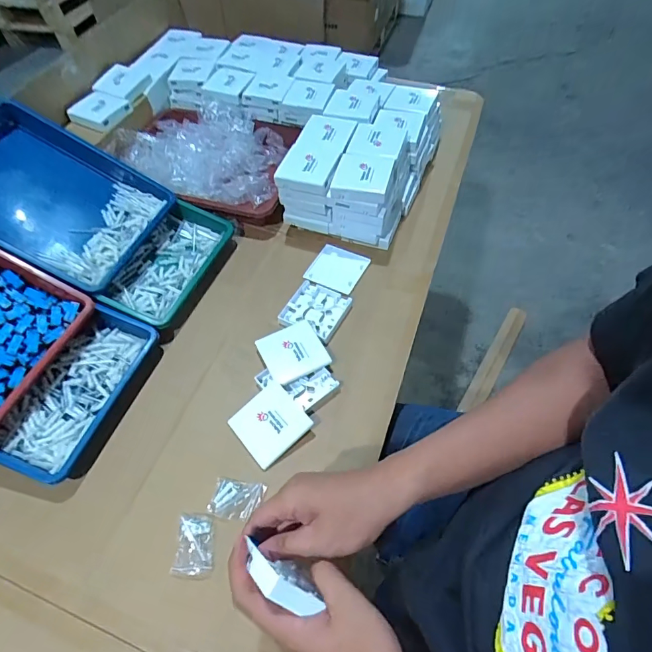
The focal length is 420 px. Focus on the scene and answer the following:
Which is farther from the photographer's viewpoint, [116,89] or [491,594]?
[116,89]

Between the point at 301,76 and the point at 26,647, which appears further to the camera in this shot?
the point at 301,76

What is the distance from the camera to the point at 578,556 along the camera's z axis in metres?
0.27

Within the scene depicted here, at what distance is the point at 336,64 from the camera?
0.85 meters

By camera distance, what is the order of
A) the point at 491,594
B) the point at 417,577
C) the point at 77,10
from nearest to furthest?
the point at 491,594 → the point at 417,577 → the point at 77,10

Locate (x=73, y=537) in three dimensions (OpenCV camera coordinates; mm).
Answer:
(-296, 248, 478)

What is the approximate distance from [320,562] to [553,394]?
26.2 centimetres

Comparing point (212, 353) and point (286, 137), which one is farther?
point (286, 137)

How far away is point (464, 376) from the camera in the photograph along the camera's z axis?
1422 mm

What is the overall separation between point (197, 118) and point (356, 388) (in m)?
0.62

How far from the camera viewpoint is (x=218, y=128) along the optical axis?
791 mm

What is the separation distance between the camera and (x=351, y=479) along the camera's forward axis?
36.9 centimetres

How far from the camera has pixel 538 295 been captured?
1.66 metres

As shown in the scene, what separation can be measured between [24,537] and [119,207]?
492 mm

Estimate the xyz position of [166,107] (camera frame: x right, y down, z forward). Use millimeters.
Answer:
(-325, -444, 858)

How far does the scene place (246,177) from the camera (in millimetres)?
801

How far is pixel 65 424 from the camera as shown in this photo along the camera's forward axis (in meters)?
0.54

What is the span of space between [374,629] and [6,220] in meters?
0.70

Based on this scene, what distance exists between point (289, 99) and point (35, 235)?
0.49m

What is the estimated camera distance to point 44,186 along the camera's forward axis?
657mm

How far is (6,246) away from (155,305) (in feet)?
0.69

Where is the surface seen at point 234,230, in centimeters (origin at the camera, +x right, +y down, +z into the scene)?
(-16.1, -16.7, 74.3)

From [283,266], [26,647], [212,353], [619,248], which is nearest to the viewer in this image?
[26,647]
